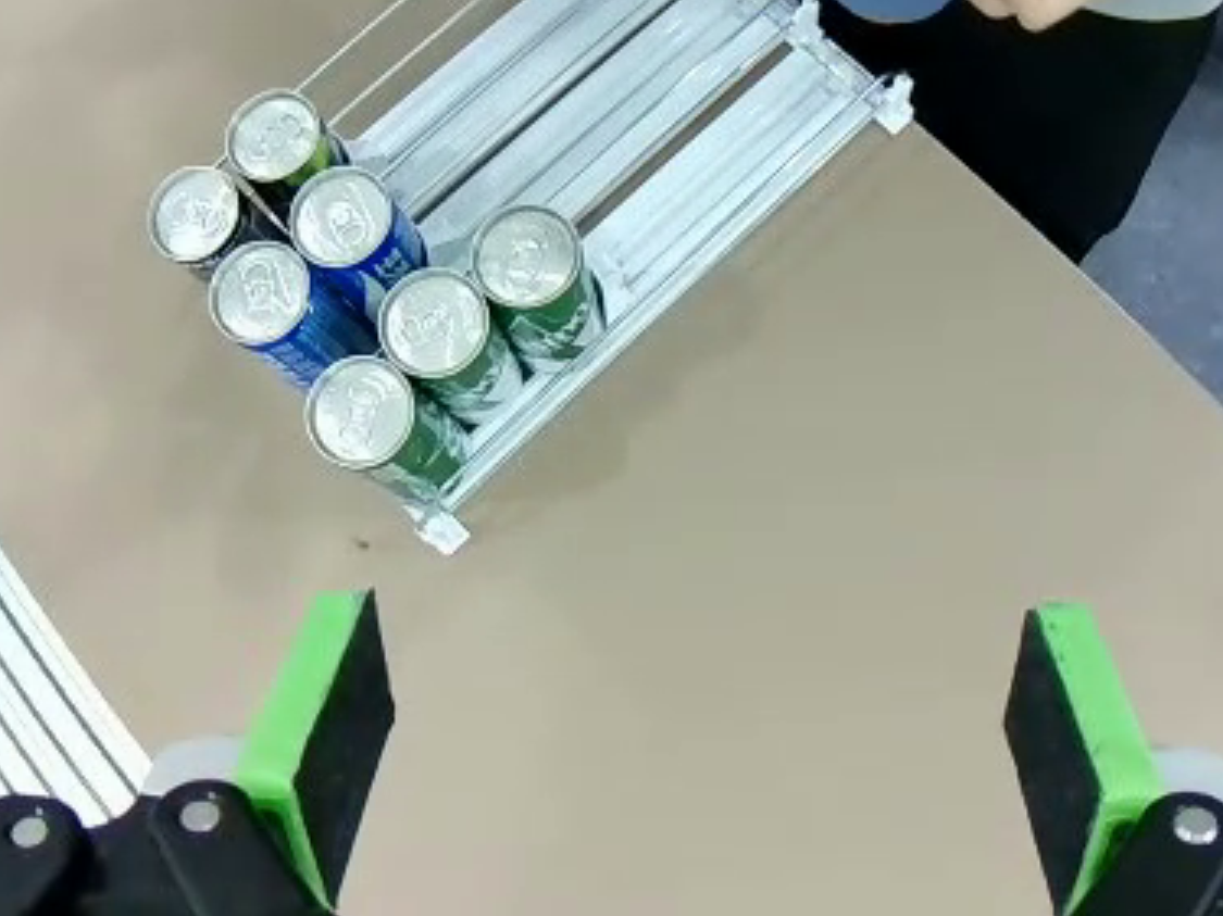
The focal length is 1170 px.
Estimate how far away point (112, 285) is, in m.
0.688
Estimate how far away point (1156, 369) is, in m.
0.656
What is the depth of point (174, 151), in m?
0.714
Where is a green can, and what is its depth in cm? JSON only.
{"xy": [539, 288], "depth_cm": 53.1}
